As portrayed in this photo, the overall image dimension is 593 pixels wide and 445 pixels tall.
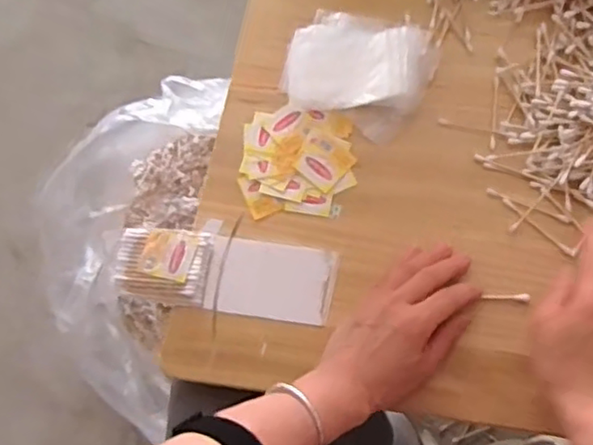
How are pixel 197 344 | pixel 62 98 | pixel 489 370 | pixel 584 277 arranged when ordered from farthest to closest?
pixel 62 98 → pixel 197 344 → pixel 489 370 → pixel 584 277

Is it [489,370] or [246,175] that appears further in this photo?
[246,175]

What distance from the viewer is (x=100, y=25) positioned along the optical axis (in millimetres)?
1235

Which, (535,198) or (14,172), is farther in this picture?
(14,172)

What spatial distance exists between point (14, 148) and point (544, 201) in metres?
1.007

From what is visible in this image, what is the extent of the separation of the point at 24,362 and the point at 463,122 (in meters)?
0.839

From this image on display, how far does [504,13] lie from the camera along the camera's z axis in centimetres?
54.5

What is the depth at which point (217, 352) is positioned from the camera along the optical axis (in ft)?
1.651

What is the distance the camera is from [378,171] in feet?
1.726

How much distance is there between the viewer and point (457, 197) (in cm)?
50.4

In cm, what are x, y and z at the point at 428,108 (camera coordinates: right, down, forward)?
(11.3, -9.5, 53.0)

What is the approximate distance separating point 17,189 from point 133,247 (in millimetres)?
743

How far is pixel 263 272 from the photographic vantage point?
51.8cm

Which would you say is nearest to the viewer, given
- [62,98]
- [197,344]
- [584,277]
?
[584,277]

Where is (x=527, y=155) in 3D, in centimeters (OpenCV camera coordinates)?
(19.0, -5.5, 49.8)

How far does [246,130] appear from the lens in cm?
55.9

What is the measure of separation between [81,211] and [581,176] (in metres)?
0.659

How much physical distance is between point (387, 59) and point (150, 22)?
813mm

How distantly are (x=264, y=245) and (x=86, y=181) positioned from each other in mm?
498

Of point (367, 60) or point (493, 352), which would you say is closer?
point (493, 352)

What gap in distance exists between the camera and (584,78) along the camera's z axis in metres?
0.495

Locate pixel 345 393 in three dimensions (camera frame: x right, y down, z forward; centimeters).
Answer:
(3.5, 11.8, 42.8)

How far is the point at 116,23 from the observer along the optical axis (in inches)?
48.65
